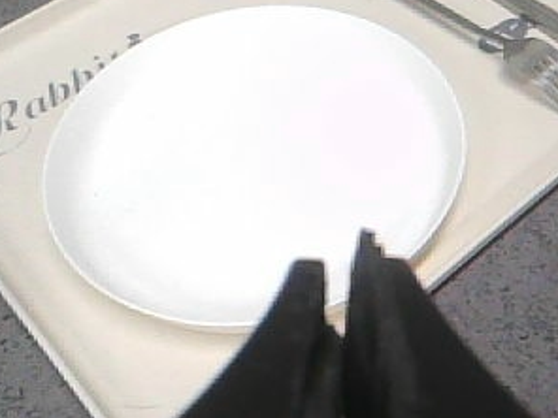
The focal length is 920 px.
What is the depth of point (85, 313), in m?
0.370
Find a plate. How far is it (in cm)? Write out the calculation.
Location: (251, 136)
Edges: (47, 218), (458, 111)
Span in pixels = sqrt((458 - 47)^2 + (218 - 111)^2) = 425 px
True span: about 18.0 cm
Distance = focal length * true span / span in pixels = 920 * 18.0 / 425 = 39.0 cm
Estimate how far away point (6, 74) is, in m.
0.474
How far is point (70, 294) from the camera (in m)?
0.376
